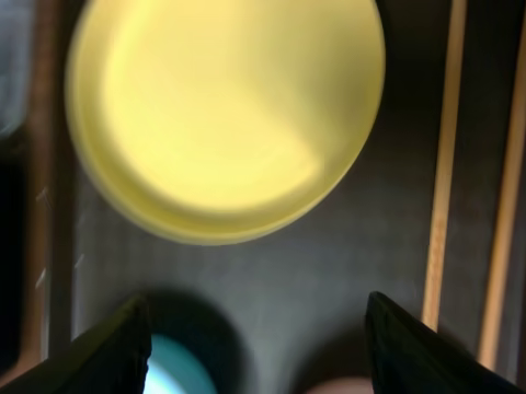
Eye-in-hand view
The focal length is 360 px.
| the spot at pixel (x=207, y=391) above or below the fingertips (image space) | below |
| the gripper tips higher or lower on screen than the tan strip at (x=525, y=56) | lower |
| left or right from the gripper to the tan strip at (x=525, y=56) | right |
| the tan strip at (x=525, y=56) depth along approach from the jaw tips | 5 in |
